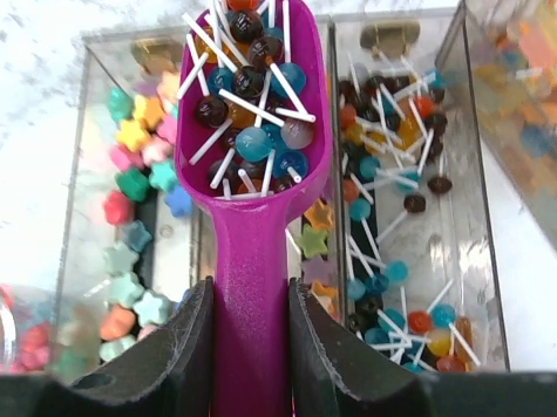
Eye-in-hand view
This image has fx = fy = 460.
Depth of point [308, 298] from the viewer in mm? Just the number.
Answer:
127
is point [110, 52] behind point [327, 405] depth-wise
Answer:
Yes.
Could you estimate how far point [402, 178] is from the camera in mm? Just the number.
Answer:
305
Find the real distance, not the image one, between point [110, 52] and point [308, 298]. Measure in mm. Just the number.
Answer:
265
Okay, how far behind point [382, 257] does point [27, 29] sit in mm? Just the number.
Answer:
86
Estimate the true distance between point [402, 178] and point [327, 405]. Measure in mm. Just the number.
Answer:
259
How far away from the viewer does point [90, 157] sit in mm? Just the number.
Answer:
300
